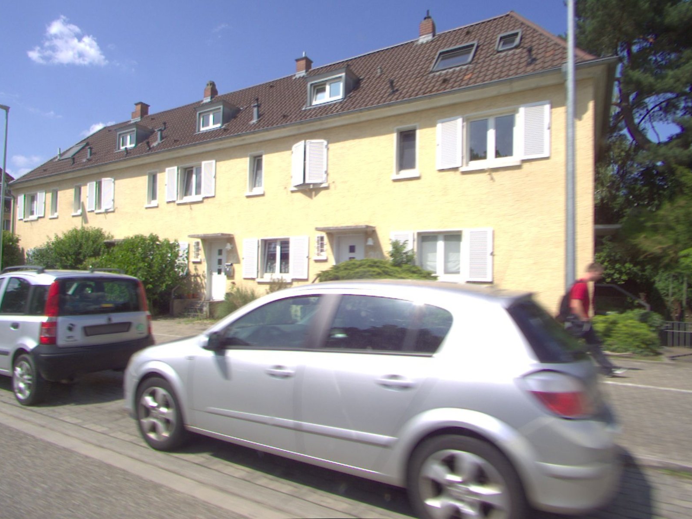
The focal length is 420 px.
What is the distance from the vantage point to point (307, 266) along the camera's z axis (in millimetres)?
13568

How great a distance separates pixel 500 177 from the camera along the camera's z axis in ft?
35.8

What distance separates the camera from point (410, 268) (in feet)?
36.2

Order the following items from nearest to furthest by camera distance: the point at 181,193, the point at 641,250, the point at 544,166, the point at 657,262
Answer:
the point at 544,166
the point at 641,250
the point at 657,262
the point at 181,193

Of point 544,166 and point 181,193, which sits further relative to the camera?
point 181,193

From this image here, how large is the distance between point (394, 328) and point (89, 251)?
1714 centimetres

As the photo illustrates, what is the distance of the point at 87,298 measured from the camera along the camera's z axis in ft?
19.9

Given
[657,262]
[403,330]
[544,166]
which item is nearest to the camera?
[403,330]

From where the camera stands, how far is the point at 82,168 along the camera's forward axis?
19448 millimetres

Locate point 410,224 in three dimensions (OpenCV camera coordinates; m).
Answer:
(1.80, -0.93, 11.99)

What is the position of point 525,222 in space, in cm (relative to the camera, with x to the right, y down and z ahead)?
(440, -87, 1057)

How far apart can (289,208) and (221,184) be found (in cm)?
331

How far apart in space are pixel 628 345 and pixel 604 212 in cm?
1616

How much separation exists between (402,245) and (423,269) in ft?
2.90

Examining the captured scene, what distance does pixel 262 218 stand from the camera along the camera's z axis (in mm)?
14633

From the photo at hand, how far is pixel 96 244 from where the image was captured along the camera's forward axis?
57.6ft

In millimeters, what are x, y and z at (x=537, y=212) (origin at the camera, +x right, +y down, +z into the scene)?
(4653, -1090, 10470)

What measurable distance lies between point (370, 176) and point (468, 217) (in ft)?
10.4

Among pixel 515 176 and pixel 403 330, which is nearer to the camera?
pixel 403 330

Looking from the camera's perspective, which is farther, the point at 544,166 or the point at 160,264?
the point at 160,264

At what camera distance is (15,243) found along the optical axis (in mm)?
21286

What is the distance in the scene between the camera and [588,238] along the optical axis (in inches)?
390

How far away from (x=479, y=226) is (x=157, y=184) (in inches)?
515
